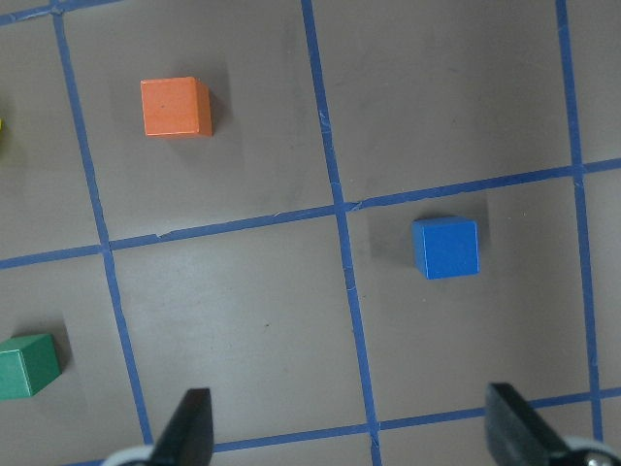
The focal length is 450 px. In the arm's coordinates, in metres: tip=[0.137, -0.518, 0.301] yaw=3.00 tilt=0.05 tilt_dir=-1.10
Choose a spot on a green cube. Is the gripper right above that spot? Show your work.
Green cube: pixel (29, 363)
Where the gripper would land: (334, 269)
Offset right in the picture ≈ -0.302 m
Offset up in the picture ≈ -0.083 m
Picture right, in the arm's axes = (cos(yaw), sin(yaw)) = (cos(3.00), sin(3.00)) = (-0.990, 0.141)
Picture up, in the arm's axes = (-sin(yaw), cos(yaw)) = (-0.141, -0.990)
Move = offset right · picture right + offset up · picture up = -0.302 · (-0.990, 0.141) + (-0.083) · (-0.141, -0.990) = (0.311, 0.040) m
New position = tip + move = (0.137, -0.518) + (0.311, 0.040) = (0.448, -0.478) m
Length of the move = √(0.311² + 0.040²) = 0.314 m
Lined up (within 0.02 m)? 0.314 ≥ 0.02, so no
